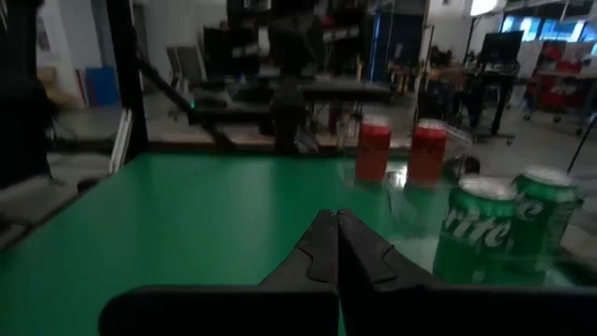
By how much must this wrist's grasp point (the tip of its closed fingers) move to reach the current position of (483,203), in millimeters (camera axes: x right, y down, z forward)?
(180, 18, 202)

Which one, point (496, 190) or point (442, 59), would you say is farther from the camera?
point (442, 59)

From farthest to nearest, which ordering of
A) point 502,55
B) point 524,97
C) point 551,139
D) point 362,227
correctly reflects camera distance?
point 524,97, point 551,139, point 502,55, point 362,227

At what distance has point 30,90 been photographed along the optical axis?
66.4 cm

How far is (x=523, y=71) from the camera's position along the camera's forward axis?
4.380 m

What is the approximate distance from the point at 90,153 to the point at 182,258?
23.33 inches

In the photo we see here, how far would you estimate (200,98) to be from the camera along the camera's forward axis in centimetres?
102.2

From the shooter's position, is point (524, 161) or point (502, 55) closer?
point (524, 161)

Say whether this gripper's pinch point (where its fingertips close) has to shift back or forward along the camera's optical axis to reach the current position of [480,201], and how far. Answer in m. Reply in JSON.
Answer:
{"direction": "forward", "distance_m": 0.203}

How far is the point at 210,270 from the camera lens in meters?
0.367

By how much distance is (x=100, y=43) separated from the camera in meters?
4.349

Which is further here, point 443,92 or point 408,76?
point 408,76

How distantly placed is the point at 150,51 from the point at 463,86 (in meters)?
4.813

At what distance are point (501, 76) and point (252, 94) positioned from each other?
11.732 feet

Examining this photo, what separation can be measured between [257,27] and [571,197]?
1.401 ft

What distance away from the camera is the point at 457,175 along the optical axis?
643 mm

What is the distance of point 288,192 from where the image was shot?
22.86 inches

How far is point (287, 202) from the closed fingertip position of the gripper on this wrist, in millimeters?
438

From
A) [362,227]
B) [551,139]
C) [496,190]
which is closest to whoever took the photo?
[362,227]

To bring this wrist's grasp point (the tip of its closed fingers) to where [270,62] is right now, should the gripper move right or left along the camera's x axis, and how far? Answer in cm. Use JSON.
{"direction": "left", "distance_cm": 5.0}

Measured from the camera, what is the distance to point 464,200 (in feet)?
1.054

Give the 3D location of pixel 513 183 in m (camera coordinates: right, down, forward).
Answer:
(0.268, 0.018, 0.377)

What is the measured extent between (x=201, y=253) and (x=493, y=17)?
5.864 m

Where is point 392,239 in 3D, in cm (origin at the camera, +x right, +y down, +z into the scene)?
(13.6, 10.5, 44.8)

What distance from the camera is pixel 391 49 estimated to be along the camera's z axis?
501.5 centimetres

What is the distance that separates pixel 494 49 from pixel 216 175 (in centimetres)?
396.4

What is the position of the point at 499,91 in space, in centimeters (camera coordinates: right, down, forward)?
(249.7, -97.1, 375.3)
